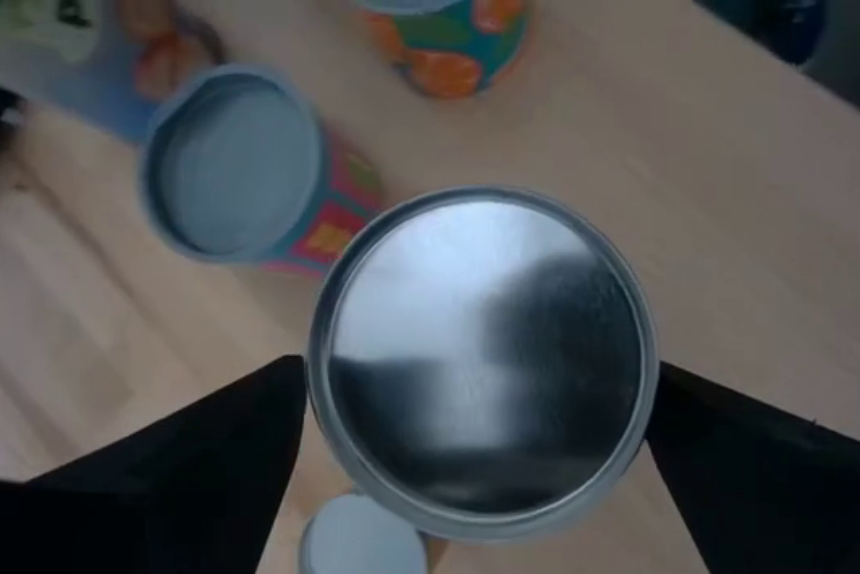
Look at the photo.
Aligning the claw with the can at (262, 191) in the gripper frame takes 0.065 m left and 0.030 m up.
The along-axis distance from the fingertips to the can at (262, 191) works out to 0.067 m.
